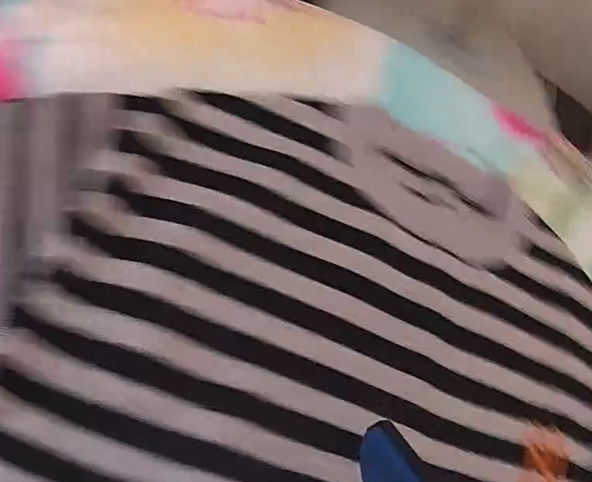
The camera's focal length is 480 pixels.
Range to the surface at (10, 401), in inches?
6.3 inches
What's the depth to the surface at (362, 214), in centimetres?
27.5 centimetres
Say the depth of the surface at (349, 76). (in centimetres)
32.0 centimetres
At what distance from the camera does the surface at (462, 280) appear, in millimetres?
283 millimetres
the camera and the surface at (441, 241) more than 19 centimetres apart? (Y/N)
Y
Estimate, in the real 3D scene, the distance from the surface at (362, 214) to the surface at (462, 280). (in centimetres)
7.5 centimetres
